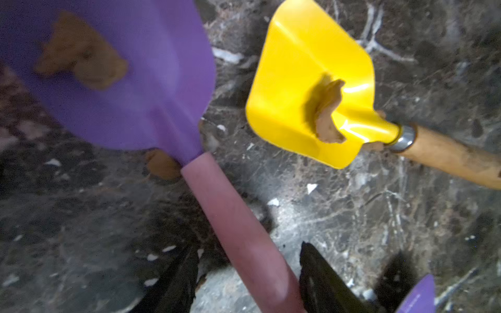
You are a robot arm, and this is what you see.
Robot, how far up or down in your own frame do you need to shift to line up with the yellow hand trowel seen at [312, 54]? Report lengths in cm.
That's 8.9 cm up, gripper frame.
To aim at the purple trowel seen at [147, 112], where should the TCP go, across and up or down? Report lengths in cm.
Roughly 5.0 cm left and 6.4 cm up.
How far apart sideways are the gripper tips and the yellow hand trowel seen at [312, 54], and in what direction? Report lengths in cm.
Roughly 3.7 cm right for the yellow hand trowel seen at [312, 54].
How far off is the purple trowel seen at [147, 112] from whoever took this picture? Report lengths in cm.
Roughly 8.9 cm.
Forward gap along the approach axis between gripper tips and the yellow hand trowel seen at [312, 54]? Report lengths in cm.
Roughly 4.9 cm.
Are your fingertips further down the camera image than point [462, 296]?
No.
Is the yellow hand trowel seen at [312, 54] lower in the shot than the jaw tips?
No.
